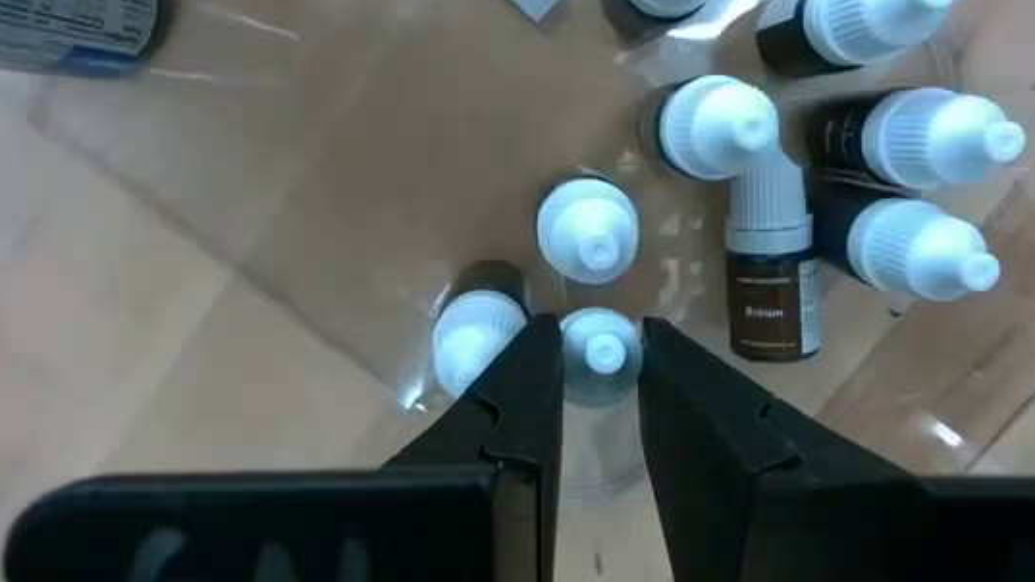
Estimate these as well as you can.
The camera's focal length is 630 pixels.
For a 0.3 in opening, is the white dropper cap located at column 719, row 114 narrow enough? no
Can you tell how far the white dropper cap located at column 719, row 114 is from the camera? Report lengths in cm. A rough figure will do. It's 11 cm away.
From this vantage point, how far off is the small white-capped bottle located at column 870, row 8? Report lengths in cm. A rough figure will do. 10 cm, roughly.
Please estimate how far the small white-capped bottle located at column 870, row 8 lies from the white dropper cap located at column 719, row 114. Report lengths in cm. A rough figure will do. Just about 3 cm.
